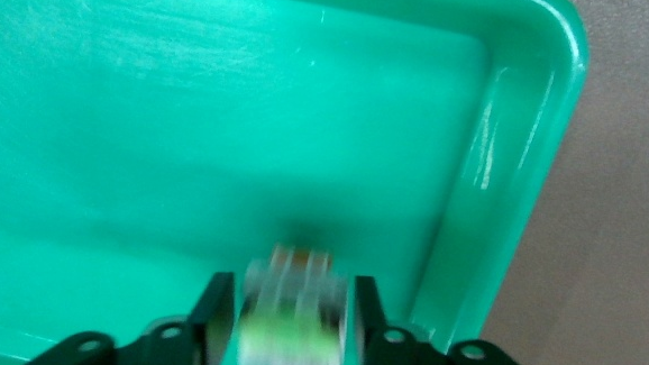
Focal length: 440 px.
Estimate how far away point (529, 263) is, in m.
0.185
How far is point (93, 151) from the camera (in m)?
0.183
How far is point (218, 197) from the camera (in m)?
0.186
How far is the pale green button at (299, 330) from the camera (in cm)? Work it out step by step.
Real span ≈ 3.5 cm
Opposite edges: (238, 322), (345, 337)
Apparent span = sqrt((345 - 238)^2 + (337 - 322)^2) = 108 px
Depth = focal length * real span / apparent span = 440 * 3.5 / 108 = 14.3 cm
